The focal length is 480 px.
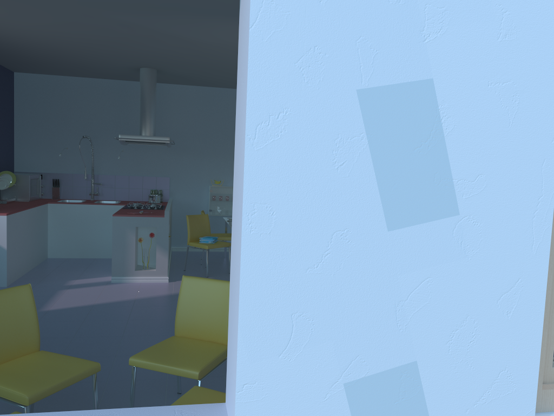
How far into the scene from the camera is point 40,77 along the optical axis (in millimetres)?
6755

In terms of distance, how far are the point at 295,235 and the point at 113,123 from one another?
655 cm

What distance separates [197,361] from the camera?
232cm

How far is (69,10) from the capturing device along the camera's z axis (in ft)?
12.5

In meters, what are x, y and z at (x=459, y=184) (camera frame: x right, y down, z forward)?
(0.42, -0.05, 1.11)

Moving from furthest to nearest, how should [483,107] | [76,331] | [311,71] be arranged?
[76,331] > [483,107] > [311,71]

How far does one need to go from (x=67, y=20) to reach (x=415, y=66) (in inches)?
153

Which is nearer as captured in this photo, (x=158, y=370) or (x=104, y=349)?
(x=158, y=370)

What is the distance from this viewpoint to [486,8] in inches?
42.6

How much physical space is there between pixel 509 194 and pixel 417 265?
0.28m

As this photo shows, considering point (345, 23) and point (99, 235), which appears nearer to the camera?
point (345, 23)

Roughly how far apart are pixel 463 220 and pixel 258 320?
53 centimetres

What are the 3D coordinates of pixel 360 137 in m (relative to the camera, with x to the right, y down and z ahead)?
(0.18, -0.15, 1.05)

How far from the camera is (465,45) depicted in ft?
3.55

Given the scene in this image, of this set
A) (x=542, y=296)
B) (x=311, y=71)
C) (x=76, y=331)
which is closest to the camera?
(x=311, y=71)

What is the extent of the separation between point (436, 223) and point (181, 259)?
19.3ft

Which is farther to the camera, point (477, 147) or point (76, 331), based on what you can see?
point (76, 331)

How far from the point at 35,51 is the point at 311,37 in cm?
528

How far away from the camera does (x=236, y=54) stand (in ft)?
16.5

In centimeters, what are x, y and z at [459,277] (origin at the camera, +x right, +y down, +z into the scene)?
(43, 16, 113)

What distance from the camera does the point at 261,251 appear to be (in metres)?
1.03

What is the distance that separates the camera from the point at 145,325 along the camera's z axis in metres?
3.93

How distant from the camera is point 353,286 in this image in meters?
1.08
